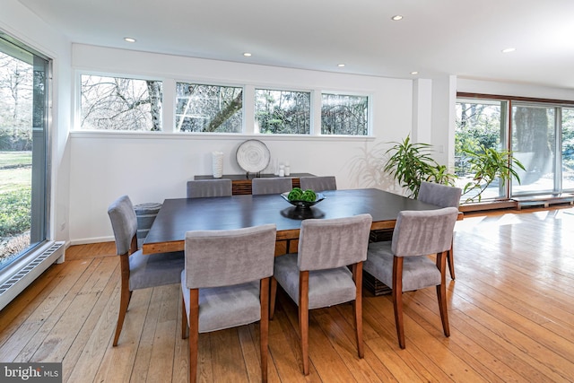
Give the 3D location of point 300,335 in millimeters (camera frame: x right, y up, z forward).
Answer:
(81, -897, 1876)

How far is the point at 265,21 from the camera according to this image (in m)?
2.96

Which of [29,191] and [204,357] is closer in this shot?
[204,357]

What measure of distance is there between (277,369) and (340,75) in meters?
4.39

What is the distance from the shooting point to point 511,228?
15.6ft

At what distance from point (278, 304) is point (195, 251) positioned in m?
1.26

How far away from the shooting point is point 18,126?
104 inches

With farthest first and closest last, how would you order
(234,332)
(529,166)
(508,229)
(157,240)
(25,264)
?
(529,166)
(508,229)
(25,264)
(234,332)
(157,240)

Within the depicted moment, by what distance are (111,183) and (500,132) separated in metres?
7.03

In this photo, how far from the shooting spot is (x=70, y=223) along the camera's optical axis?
3826 mm

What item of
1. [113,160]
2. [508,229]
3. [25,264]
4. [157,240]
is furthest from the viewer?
[508,229]

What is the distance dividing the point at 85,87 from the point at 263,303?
150 inches

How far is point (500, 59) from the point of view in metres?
4.20

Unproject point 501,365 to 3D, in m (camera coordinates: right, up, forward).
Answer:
(1.27, -1.02, 1.78)

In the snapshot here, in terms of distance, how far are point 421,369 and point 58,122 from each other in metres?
4.01

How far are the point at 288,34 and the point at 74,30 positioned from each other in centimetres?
227

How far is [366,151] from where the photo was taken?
205 inches

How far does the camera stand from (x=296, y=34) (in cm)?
328

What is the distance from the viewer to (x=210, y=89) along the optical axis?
4363 millimetres

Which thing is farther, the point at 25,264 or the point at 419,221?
the point at 25,264

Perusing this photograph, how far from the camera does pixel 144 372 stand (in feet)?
5.61

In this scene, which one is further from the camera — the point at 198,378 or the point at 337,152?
the point at 337,152

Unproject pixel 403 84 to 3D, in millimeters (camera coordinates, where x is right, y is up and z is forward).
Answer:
(2044, 1878, 5312)
